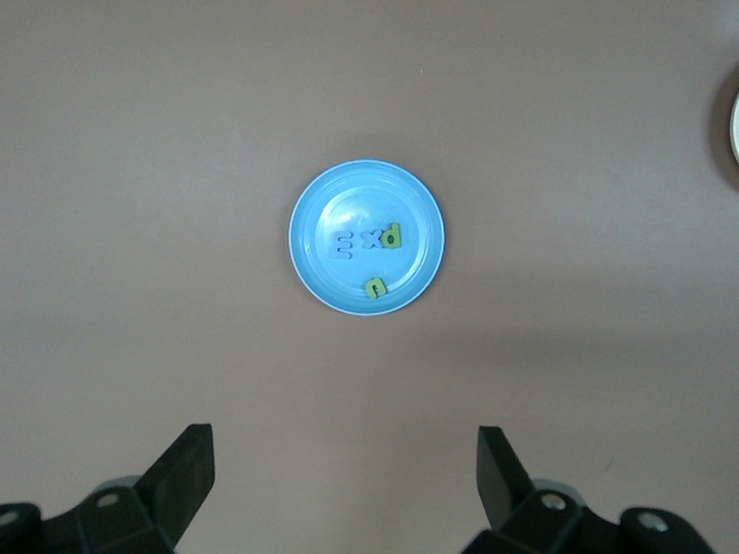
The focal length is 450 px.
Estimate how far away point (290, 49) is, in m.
0.568
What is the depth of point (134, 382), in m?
0.628
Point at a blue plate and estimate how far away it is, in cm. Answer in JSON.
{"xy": [365, 224], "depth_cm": 58.8}
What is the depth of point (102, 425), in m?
0.636
